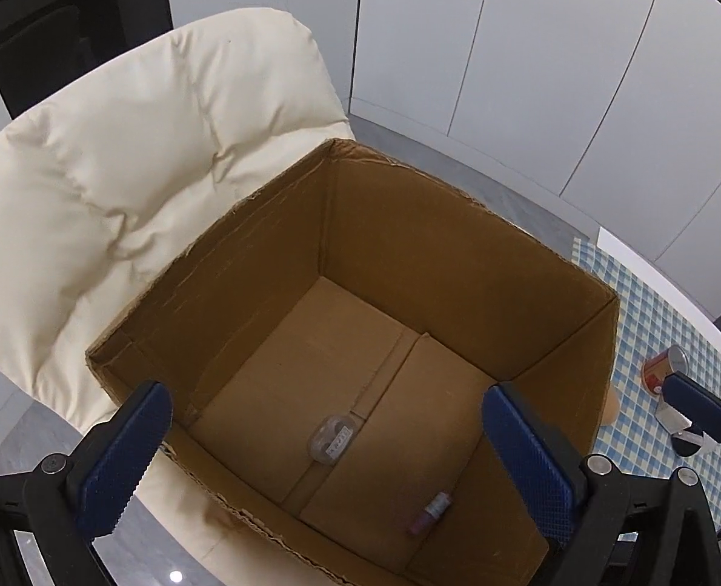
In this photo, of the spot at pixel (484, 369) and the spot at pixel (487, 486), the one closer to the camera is the spot at pixel (487, 486).
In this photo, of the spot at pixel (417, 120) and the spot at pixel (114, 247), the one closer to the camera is the spot at pixel (114, 247).
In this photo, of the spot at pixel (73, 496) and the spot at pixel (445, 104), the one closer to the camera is the spot at pixel (73, 496).
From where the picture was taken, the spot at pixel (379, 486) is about 35.6 centimeters away.
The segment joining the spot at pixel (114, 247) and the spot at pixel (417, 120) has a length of 123.4 centimeters.
